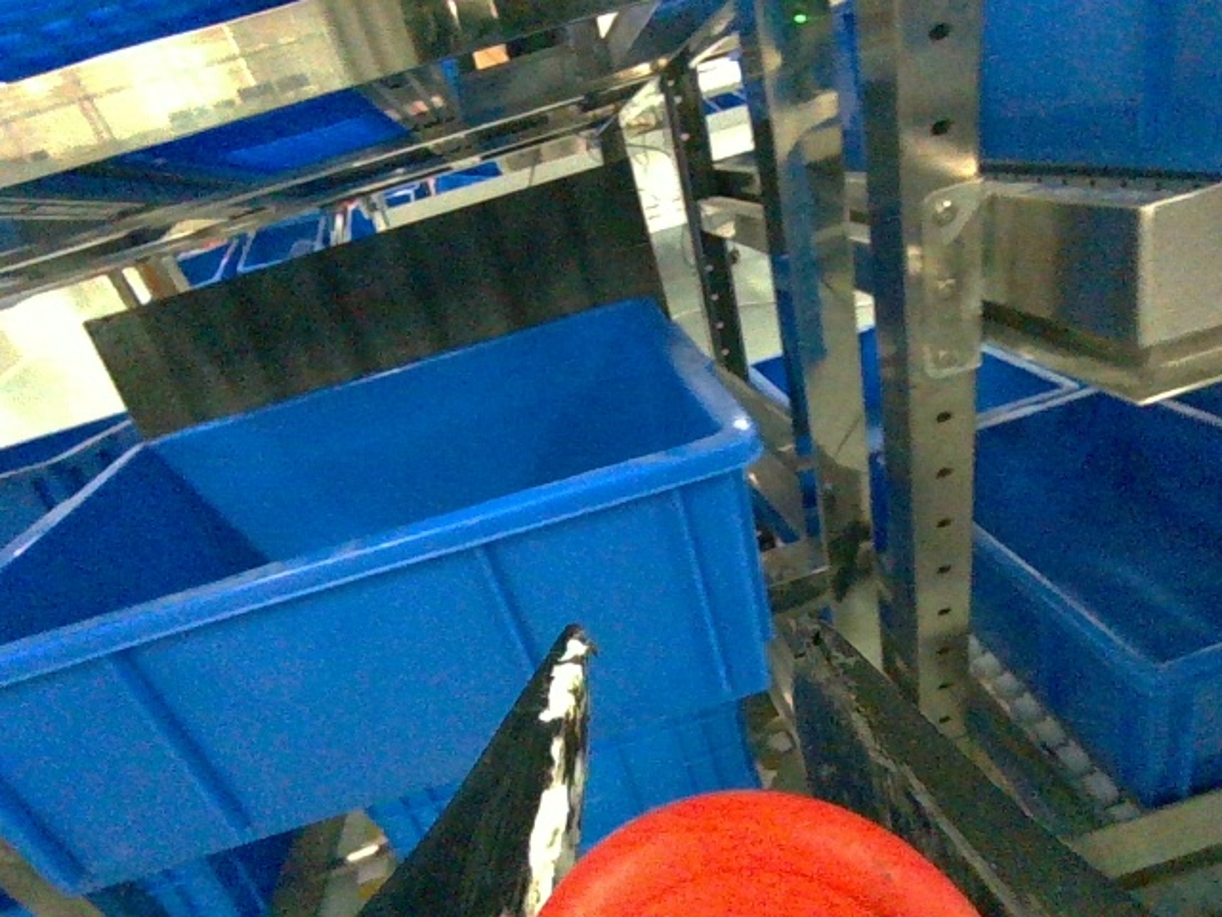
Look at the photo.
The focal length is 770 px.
- lens-to-red button at (764, 860) distance: 2.6 inches.
- gripper opening for the dark ribbed panel at (382, 306): 4.3 inches.
- the dark ribbed panel at (382, 306) len: 18.7 inches.
- the large blue bin at (411, 554) depth (from camera): 14.2 inches.
